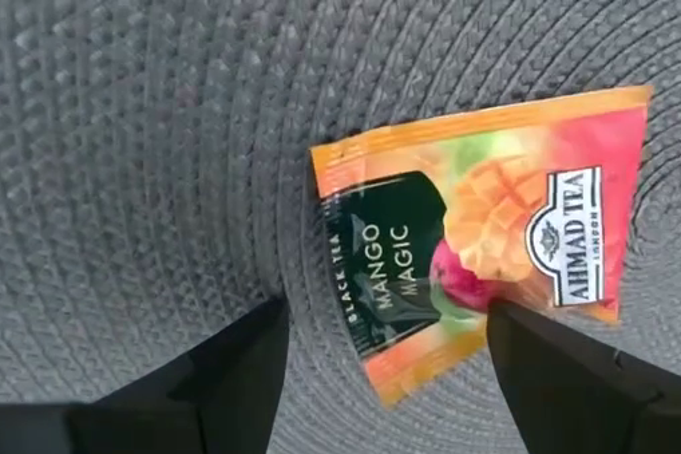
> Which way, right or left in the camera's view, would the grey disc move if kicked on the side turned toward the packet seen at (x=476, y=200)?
left
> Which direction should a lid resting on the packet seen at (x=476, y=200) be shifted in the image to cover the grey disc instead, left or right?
left
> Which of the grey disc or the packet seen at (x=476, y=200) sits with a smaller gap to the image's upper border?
the grey disc
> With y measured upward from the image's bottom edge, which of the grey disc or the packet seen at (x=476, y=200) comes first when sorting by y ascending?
the packet
